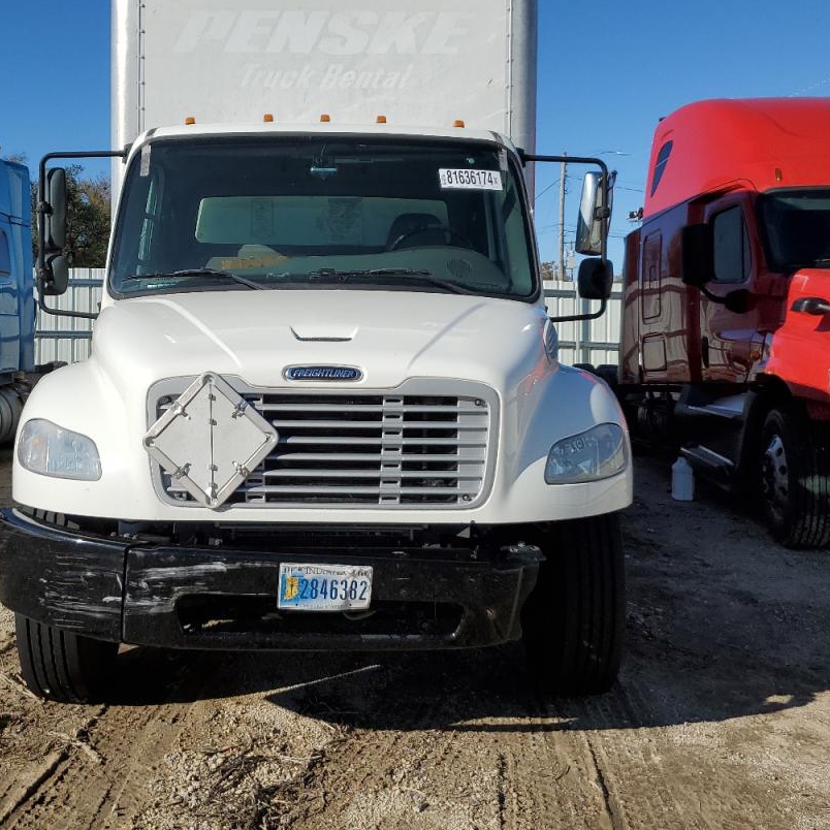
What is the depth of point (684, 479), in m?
8.000
